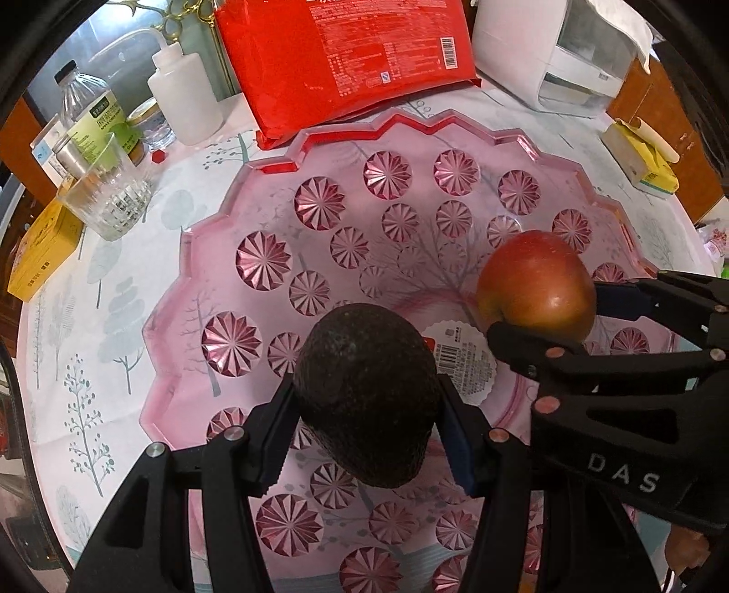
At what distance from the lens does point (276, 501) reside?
0.305ft

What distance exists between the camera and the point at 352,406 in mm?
84

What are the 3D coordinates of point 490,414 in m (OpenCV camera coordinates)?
(0.073, 0.061, 0.141)

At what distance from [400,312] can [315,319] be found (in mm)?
50

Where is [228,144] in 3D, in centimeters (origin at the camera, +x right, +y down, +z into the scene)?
(-13.8, -17.0, 22.9)

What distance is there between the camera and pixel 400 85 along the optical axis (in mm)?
206

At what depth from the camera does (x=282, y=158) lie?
0.406 feet

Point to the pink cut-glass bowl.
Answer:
(283, 164)

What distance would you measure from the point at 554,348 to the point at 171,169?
0.350m

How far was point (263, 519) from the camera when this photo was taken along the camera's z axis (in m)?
0.084

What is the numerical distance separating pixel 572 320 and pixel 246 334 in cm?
14.6

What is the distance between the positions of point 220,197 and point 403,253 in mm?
162

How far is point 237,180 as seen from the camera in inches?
4.57

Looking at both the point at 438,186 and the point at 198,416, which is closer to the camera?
the point at 198,416

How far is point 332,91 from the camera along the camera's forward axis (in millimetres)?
183

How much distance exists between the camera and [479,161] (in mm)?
145

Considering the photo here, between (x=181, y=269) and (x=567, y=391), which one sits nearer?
(x=567, y=391)

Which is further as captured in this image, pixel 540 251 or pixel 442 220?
pixel 442 220
